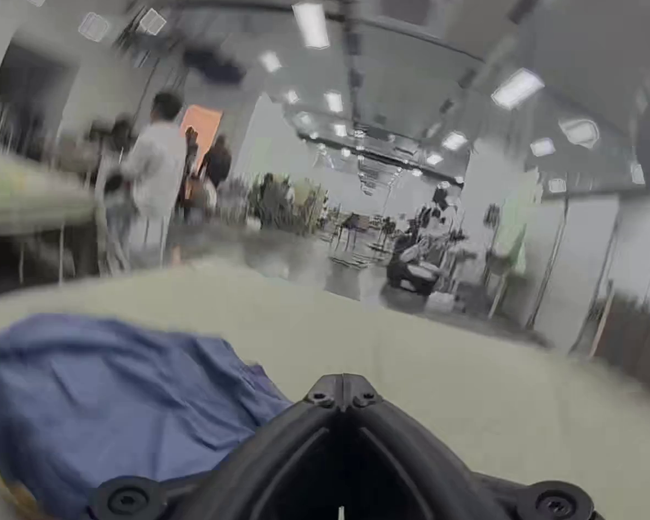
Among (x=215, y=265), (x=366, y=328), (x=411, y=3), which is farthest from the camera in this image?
(x=411, y=3)

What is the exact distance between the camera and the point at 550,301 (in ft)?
10.23

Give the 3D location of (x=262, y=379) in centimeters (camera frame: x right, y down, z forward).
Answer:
(-11.8, 22.1, 54.6)

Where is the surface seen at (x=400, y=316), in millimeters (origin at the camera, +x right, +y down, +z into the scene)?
(297, 226, 1206)

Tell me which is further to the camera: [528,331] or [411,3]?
[528,331]

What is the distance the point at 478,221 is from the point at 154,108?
6.17 metres

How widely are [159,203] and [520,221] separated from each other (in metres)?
4.31

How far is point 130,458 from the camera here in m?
0.28

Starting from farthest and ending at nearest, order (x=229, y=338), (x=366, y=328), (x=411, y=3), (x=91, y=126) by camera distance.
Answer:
1. (x=91, y=126)
2. (x=411, y=3)
3. (x=366, y=328)
4. (x=229, y=338)

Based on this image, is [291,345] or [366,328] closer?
[291,345]

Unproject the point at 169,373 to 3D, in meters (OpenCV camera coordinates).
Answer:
(-0.255, 0.187, 0.451)

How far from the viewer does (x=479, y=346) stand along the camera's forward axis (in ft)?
3.35

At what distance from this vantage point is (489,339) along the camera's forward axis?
112.8cm

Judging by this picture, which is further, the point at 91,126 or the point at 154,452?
the point at 91,126

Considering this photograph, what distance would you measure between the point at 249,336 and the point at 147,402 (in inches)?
13.88

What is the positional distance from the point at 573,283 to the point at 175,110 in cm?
409.5

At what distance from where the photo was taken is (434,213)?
13.671 feet

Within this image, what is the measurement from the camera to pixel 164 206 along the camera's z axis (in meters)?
1.86

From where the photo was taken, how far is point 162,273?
97.7 cm

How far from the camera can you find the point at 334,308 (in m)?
1.11

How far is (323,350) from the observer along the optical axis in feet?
2.45

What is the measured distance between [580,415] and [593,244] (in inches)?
116.37

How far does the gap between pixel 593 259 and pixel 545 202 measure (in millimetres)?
1563
